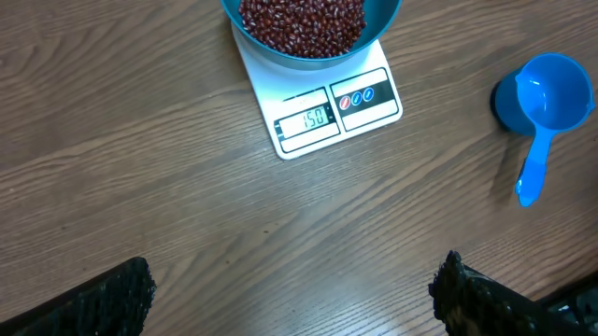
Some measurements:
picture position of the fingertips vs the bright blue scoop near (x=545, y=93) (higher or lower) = lower
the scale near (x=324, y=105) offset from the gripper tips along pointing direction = 26.2 centimeters
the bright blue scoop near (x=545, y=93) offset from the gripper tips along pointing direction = 30.2 centimeters
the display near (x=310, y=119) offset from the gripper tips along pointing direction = 25.4 centimeters
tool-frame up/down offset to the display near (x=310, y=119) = 2.7 centimeters down
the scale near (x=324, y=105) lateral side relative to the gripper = right
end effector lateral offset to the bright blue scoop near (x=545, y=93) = 30.1 centimeters right
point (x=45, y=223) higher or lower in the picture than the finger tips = higher
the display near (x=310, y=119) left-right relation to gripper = right
